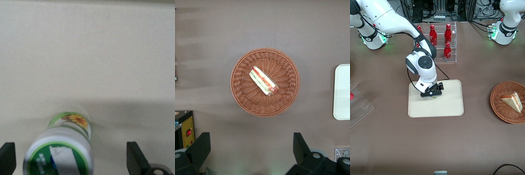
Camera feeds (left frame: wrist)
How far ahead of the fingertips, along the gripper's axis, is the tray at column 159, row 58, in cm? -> Approx. 7.2 centimeters.
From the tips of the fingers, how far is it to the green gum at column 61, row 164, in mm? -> Approx. 28 millimeters.
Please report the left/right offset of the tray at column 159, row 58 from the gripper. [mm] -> 97 millimeters right.
